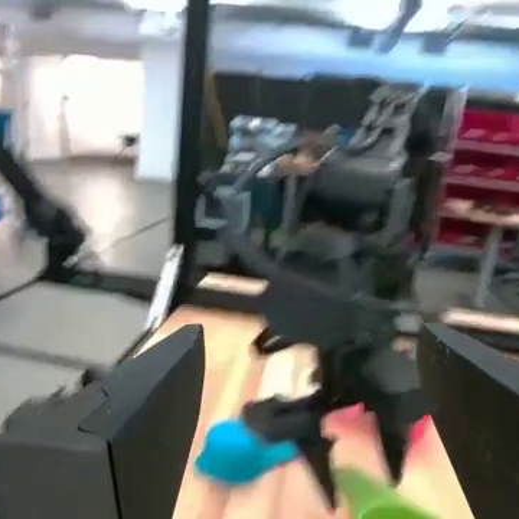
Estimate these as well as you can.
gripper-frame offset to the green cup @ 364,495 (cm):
right: 6.7, down: 24.2 and forward: 18.2
